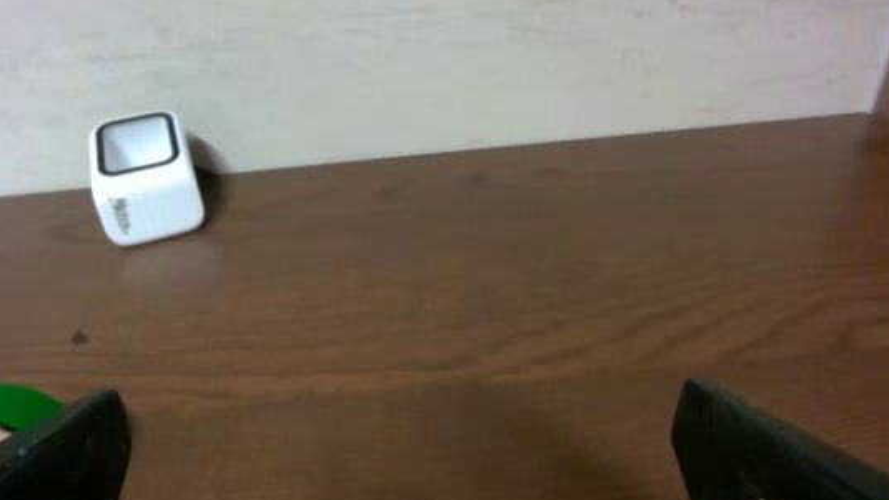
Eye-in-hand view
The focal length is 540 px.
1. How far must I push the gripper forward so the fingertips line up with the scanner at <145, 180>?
approximately 0.371 metres
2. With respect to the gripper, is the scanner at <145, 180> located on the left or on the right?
left
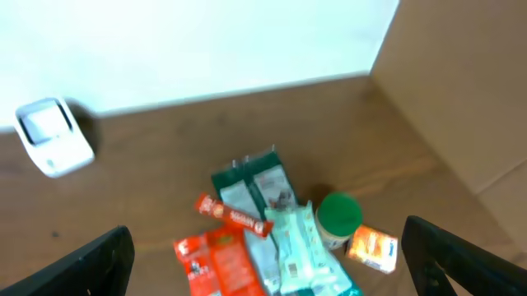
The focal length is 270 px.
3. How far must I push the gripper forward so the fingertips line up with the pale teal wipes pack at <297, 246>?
approximately 0.247 metres
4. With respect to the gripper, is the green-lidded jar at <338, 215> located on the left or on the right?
right
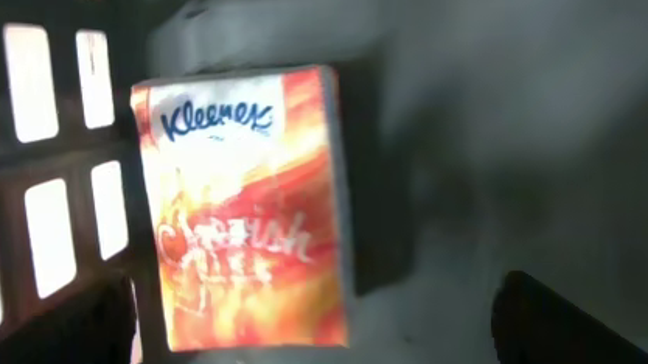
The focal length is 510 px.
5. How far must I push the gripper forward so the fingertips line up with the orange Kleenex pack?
approximately 0.033 metres
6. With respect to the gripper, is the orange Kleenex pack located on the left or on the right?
left
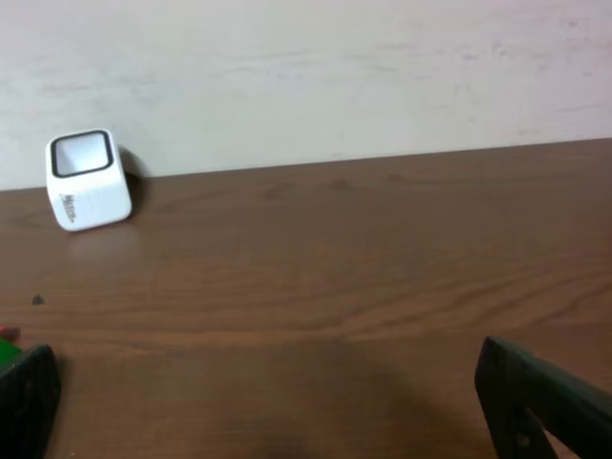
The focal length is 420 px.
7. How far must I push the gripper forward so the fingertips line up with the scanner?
approximately 0.379 metres
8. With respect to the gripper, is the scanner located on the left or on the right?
left
